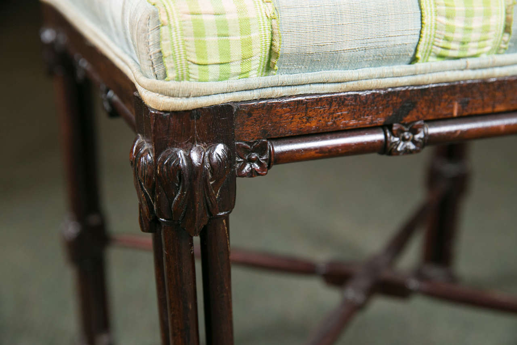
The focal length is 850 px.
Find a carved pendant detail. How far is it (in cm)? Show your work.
Pixel: (179, 184)
Endpoints: (137, 192), (231, 170)
Apparent size = √((231 - 137)² + (192 - 170)²) = 97 px
True size ≈ 5.8 cm
Depth = focal length × true size / apparent size = 850 × 5.8 / 97 = 50.8 cm
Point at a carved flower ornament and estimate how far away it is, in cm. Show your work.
Pixel: (406, 138)
Endpoints: (386, 146), (426, 130)
Apparent size = √((426 - 386)² + (146 - 130)²) = 43 px
True size ≈ 2.9 cm
Depth = focal length × true size / apparent size = 850 × 2.9 / 43 = 57.3 cm
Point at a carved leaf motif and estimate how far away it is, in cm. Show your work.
Pixel: (143, 182)
Endpoints: (139, 136), (149, 231)
Apparent size = √((149 - 139)² + (231 - 136)²) = 96 px
True size ≈ 5.8 cm
Depth = focal length × true size / apparent size = 850 × 5.8 / 96 = 51.4 cm
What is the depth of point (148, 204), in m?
0.52
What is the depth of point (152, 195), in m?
0.51
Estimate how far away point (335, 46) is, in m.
0.52
